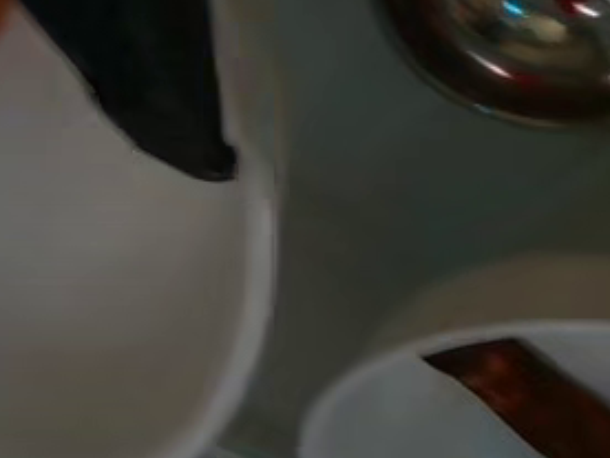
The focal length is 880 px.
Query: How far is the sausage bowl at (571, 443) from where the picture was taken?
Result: 27.2 cm
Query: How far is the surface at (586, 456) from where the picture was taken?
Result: 27.4 cm
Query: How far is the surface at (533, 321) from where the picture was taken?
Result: 21.9 cm
